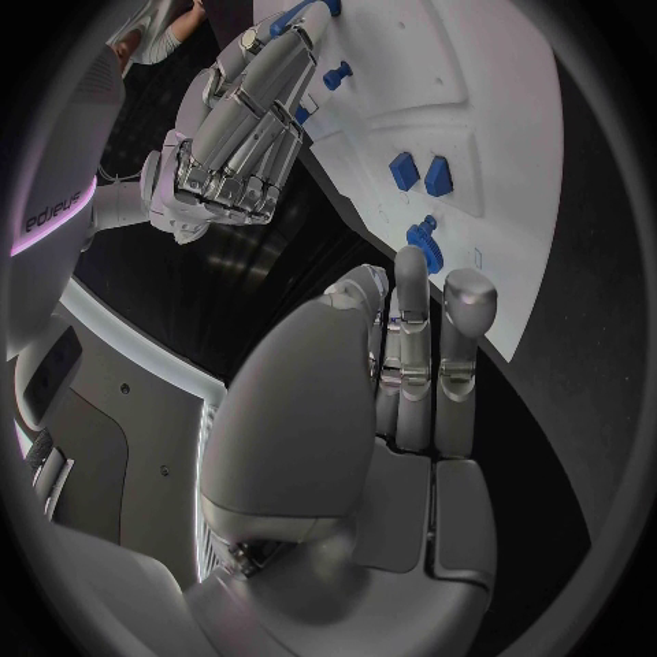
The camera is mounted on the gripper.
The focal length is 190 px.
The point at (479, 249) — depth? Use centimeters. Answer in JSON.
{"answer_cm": 12.3}
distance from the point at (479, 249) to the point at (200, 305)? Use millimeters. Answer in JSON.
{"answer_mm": 1080}
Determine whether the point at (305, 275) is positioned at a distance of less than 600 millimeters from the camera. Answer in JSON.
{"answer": false}
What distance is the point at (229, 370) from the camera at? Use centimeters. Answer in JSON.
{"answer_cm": 118.1}
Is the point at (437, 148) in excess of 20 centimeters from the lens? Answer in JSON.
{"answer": false}
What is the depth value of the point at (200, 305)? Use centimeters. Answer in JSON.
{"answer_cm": 83.5}
